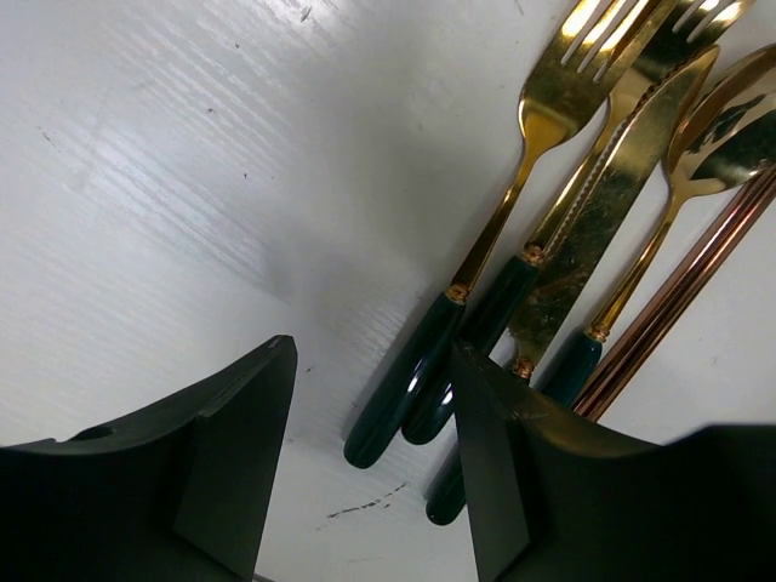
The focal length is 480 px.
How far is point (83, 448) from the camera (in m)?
0.06
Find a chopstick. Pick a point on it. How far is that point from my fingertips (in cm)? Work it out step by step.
Where the fingertips would meet: at (368, 348), depth ≈ 14.9 cm
Chopstick: at (656, 320), depth ≈ 17.2 cm
Ahead = object depth - fingertip depth = 17.2 - 14.9 = 2.3 cm
Right of the fingertips ≈ 10.4 cm
Down from the fingertips ≈ -0.7 cm
Total distance = sqrt(ahead^2 + right^2 + down^2) = sqrt(2.3^2 + 10.4^2 + (-0.7)^2) = 10.7 cm
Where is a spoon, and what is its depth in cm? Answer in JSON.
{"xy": [723, 144], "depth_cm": 13.2}
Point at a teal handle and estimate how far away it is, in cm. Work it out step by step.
Pixel: (424, 354)
Edges: (388, 371), (418, 390)
Span in the image = sqrt((418 - 388)^2 + (390 - 371)^2) = 36 px
Physical span ≈ 1.2 cm
Distance = focal length * physical span / span in the image = 480 * 1.2 / 36 = 16.0 cm
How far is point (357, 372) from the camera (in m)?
0.18
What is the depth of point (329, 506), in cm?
20.7
